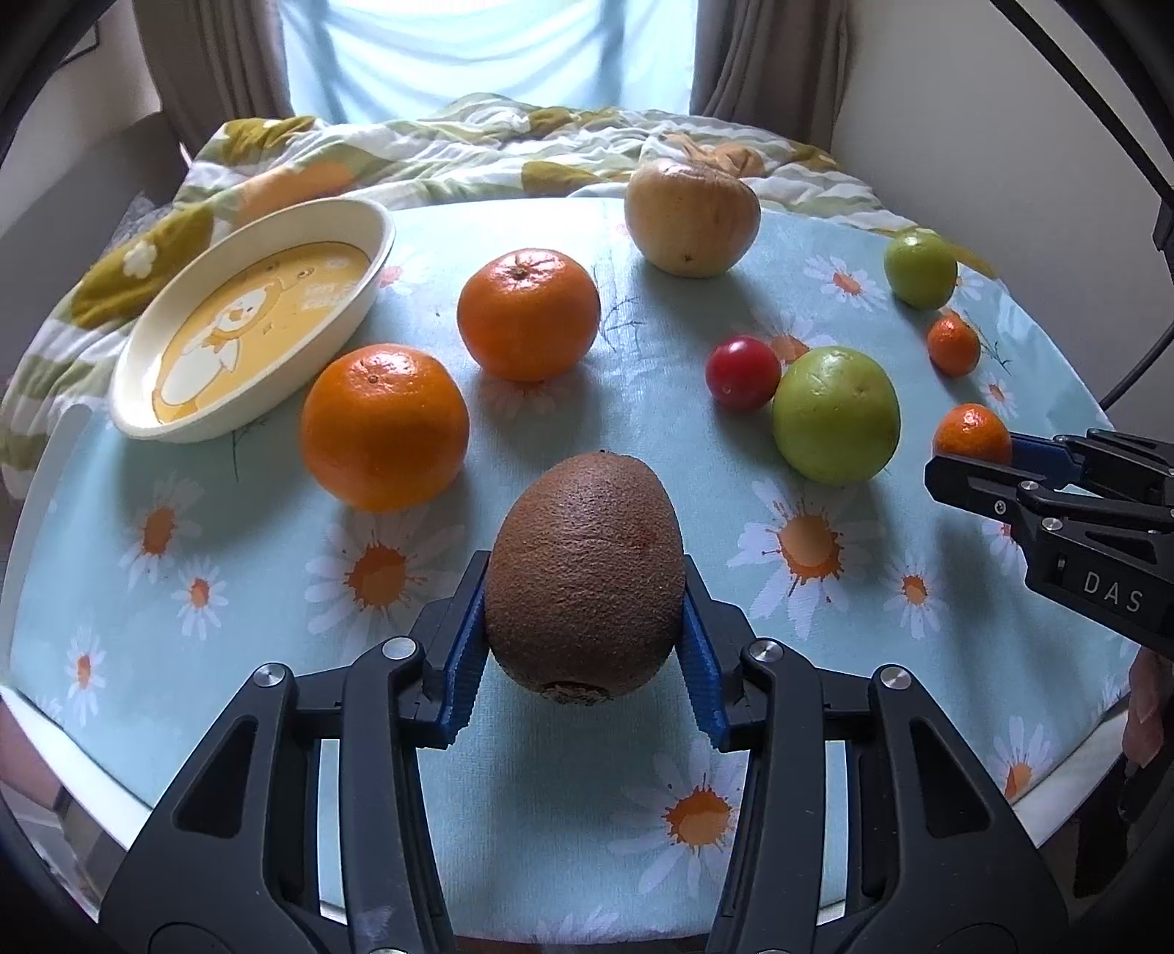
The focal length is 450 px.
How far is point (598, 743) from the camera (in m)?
0.11
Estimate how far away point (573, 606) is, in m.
0.09
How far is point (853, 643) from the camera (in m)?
0.13
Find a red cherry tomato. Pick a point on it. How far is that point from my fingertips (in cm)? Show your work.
Where the fingertips would meet: at (583, 567), depth ≈ 13.1 cm
Red cherry tomato: at (742, 370), depth ≈ 16.7 cm
Forward = object depth − fingertip depth = 16.7 − 13.1 = 3.6 cm
Right of the fingertips ≈ 6.2 cm
Down from the fingertips ≈ -6.5 cm
Total distance = √(forward² + right² + down²) = √(3.6² + 6.2² + (-6.5)²) = 9.7 cm
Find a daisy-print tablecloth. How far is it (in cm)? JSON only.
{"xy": [219, 557], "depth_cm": 13.9}
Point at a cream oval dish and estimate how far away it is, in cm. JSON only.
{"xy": [249, 323], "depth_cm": 21.0}
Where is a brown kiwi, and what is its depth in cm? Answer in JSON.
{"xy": [587, 573], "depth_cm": 9.1}
